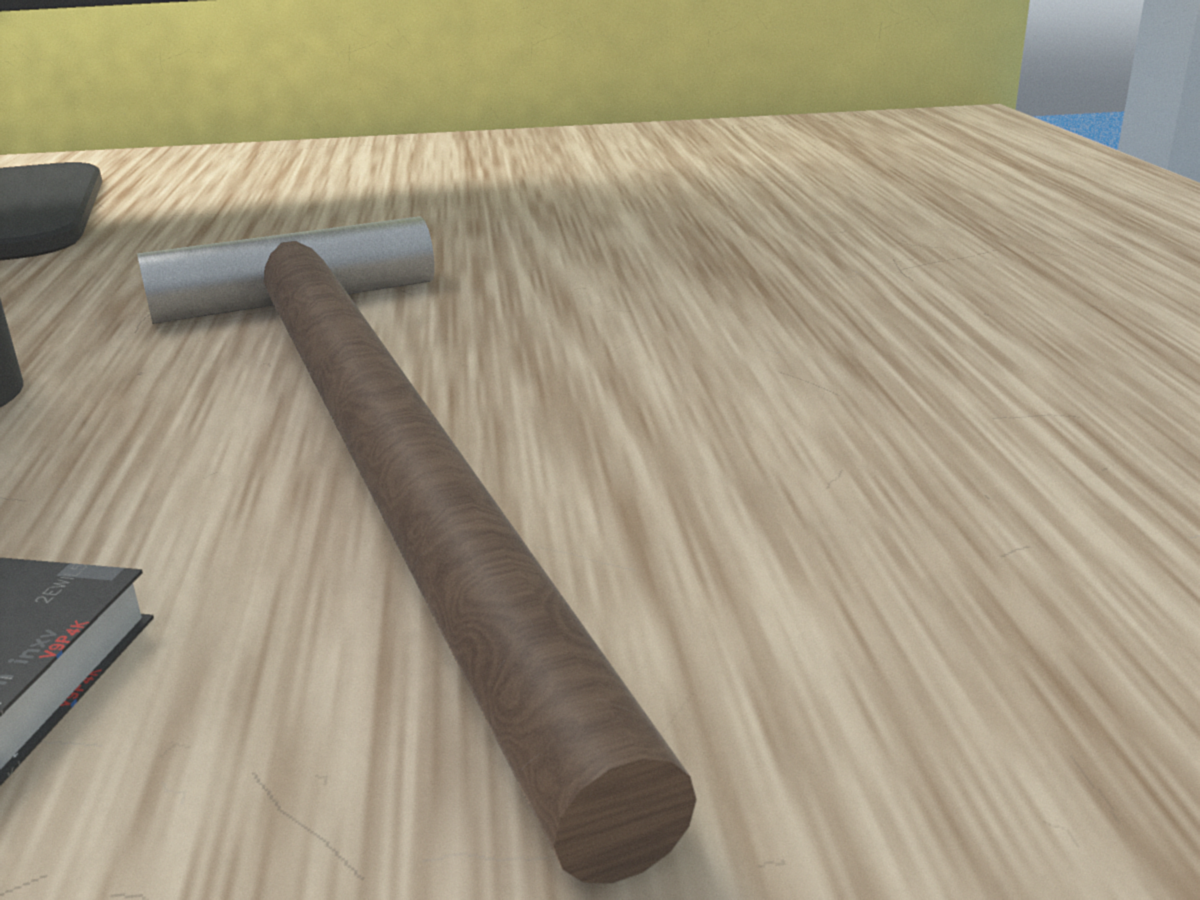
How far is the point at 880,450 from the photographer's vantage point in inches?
12.76

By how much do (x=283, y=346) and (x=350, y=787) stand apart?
0.773 ft

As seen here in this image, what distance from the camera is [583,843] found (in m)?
0.179

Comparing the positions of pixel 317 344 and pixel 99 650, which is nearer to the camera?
pixel 99 650

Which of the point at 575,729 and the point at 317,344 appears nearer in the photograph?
the point at 575,729

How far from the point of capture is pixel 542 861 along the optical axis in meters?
0.191

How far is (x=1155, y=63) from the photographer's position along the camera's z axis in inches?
88.29

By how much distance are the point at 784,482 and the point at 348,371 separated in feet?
0.417

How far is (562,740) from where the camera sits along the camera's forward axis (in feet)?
0.601

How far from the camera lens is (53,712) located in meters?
0.228

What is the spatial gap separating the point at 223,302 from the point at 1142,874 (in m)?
0.363

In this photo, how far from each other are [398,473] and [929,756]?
134 millimetres

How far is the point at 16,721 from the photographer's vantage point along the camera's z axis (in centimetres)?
21.7

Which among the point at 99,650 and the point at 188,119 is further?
the point at 188,119

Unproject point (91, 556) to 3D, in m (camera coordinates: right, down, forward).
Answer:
(-0.127, 0.027, 0.284)

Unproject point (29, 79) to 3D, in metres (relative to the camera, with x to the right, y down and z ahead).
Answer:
(-0.359, -0.233, 0.713)

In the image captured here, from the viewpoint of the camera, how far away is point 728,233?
0.525m

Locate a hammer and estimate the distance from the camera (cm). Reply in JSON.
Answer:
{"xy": [455, 543], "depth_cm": 23.8}
